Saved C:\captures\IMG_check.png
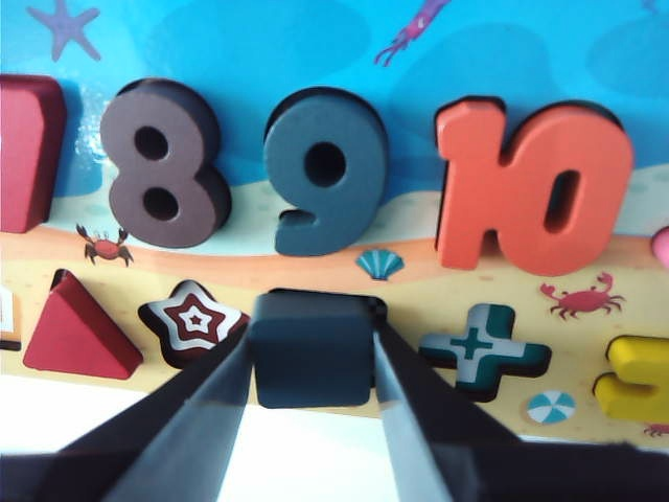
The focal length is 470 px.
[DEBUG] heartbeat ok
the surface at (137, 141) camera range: 11 cm.
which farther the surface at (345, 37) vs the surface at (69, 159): The surface at (69, 159).
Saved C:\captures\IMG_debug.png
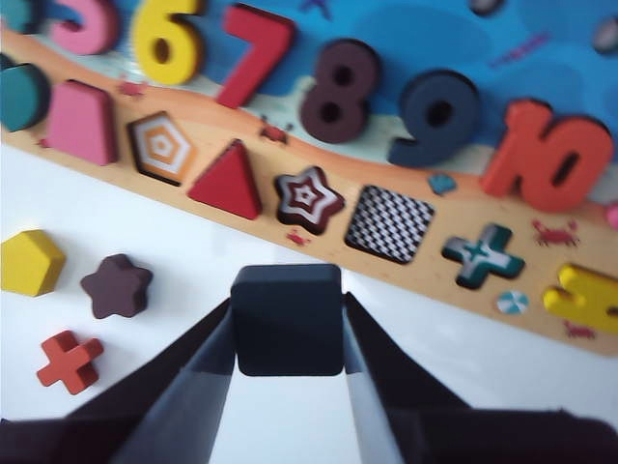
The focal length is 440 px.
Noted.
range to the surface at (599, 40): 16 cm.
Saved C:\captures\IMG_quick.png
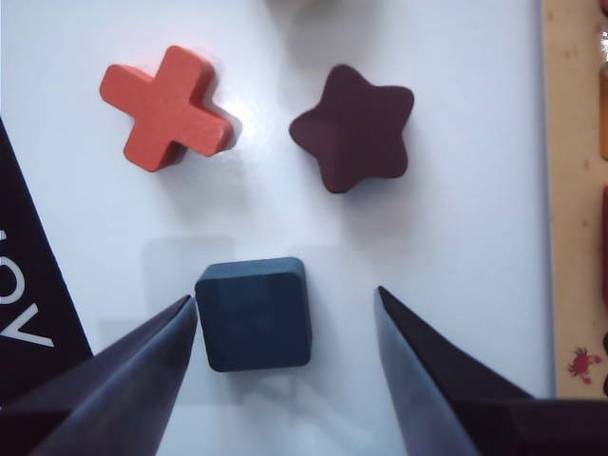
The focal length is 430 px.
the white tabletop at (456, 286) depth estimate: 15 cm.
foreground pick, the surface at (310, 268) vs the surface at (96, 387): The surface at (96, 387).
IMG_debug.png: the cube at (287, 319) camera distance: 11 cm.
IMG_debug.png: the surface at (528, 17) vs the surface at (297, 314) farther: The surface at (528, 17).
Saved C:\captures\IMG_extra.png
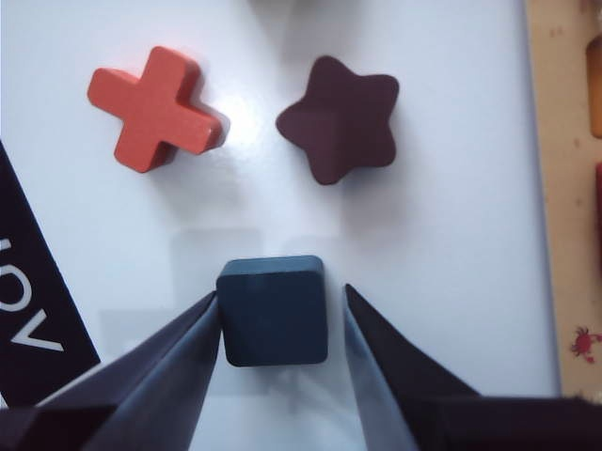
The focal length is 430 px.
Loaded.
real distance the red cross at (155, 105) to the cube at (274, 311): 7 cm.
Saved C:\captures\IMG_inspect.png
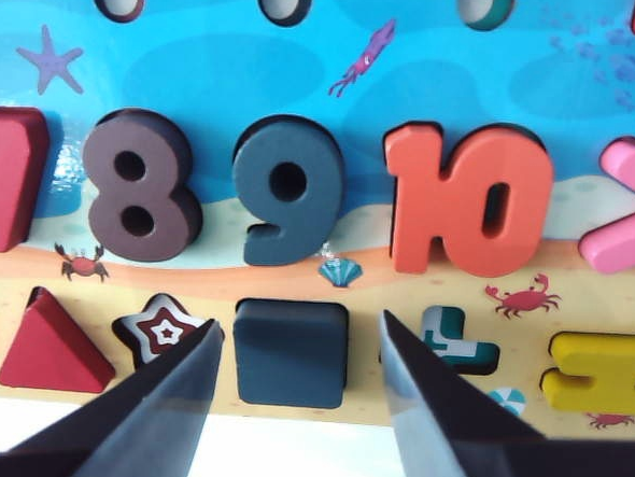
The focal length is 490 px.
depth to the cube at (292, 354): 15 cm.
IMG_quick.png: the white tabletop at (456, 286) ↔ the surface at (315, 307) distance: 5 cm.
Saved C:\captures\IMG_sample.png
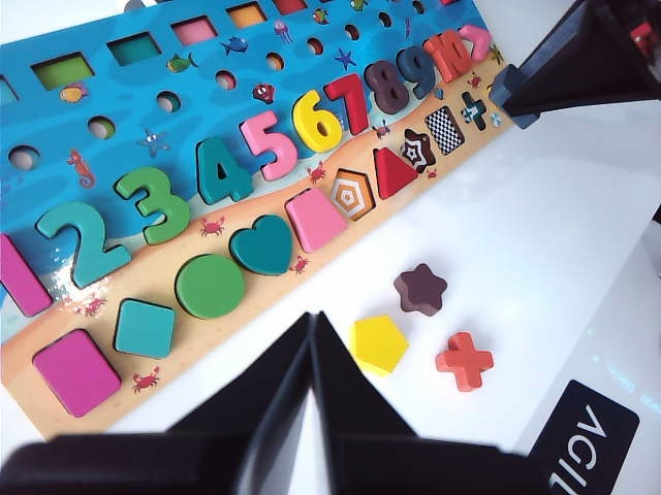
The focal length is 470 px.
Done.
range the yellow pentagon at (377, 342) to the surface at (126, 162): 17 cm.
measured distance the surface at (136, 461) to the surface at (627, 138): 60 cm.
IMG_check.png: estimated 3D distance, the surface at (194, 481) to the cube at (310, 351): 4 cm.
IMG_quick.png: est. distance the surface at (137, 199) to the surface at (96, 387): 8 cm.
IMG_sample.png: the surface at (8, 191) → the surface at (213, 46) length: 14 cm.
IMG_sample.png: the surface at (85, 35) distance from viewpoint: 24 cm.
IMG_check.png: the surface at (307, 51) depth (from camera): 11 cm.
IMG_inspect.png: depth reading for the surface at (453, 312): 15 cm.
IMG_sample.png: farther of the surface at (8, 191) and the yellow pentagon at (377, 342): The yellow pentagon at (377, 342).
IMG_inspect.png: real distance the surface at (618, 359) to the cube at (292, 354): 10 cm.
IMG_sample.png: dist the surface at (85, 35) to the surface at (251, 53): 9 cm.
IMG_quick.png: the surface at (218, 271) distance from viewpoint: 14 cm.
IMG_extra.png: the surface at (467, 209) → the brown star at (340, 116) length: 5 cm.
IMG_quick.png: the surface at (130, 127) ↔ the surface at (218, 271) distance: 5 cm.
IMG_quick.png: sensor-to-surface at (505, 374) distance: 15 cm.
